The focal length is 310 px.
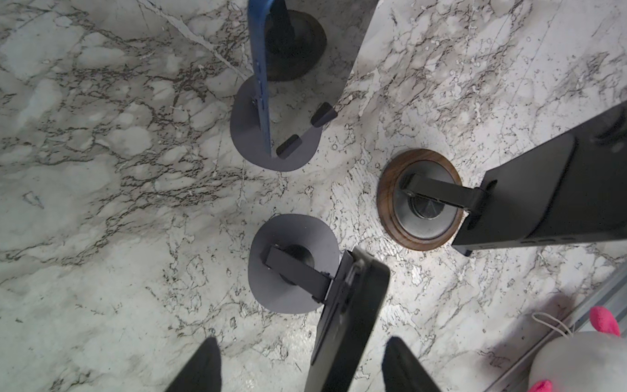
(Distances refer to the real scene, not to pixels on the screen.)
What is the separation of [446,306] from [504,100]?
21.2cm

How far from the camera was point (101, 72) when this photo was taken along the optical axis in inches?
9.37

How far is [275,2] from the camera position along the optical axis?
0.087 metres

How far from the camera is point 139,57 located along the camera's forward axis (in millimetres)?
245

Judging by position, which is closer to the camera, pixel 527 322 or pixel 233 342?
pixel 233 342

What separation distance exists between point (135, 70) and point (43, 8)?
0.255 ft

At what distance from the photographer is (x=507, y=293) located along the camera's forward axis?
34.3 centimetres

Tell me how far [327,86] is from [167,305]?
207 mm

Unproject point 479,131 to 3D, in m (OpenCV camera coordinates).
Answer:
(0.174, -0.064, 0.330)

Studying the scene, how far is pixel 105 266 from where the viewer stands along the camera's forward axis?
24.2 centimetres

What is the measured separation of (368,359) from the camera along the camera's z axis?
0.302 meters

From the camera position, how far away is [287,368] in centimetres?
28.1

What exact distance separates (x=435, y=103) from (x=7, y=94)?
369mm

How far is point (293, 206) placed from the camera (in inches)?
11.07

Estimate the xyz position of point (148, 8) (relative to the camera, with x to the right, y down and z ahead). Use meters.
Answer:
(-0.139, -0.147, 0.246)

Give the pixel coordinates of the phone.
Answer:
(345, 351)

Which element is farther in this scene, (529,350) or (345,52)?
(529,350)

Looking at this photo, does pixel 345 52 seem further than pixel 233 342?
No
